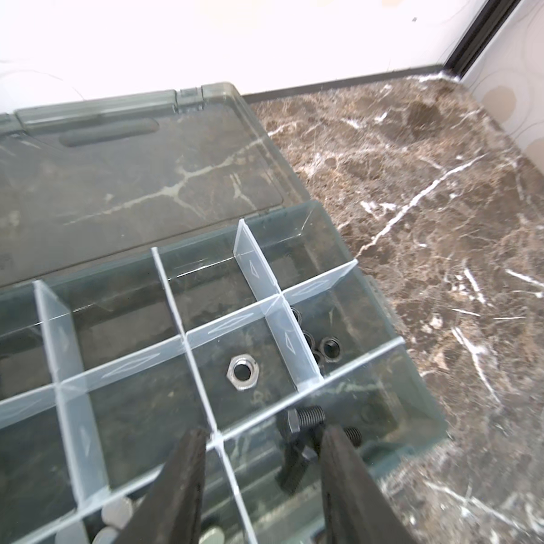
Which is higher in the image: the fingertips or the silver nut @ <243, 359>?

the silver nut @ <243, 359>

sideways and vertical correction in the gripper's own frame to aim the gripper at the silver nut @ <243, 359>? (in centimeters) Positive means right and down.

(-1.5, +8.0)

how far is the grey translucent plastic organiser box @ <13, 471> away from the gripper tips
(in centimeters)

20.1

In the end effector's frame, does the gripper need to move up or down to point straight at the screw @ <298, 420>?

down

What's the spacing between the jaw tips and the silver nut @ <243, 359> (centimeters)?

14.8

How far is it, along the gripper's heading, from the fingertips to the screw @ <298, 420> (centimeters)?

8.8

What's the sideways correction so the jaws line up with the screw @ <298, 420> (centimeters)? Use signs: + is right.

+2.5

